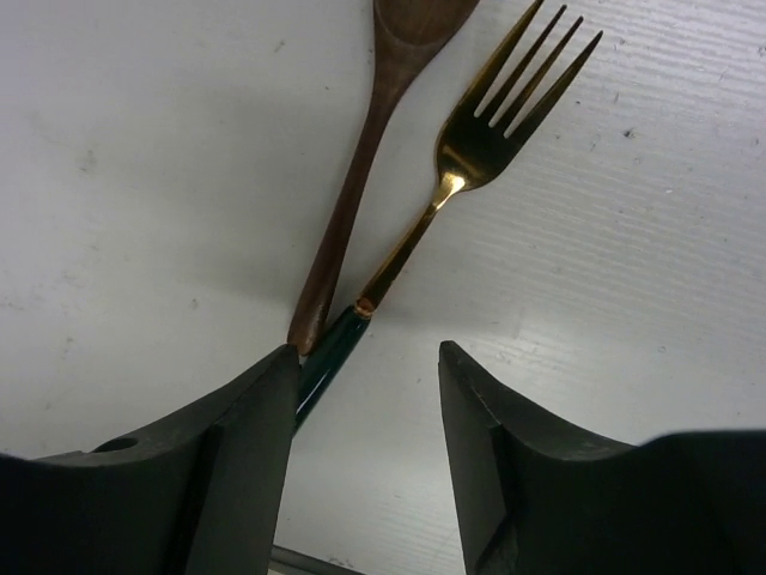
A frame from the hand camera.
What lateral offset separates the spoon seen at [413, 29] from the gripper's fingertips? The side offset from the fingertips to the spoon seen at [413, 29] works out to 1.4 cm right.
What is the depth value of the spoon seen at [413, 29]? The camera sees the spoon seen at [413, 29] at a depth of 13.5 cm.
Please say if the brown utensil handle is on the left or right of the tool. Measured against the claw, the brown utensil handle lies left.
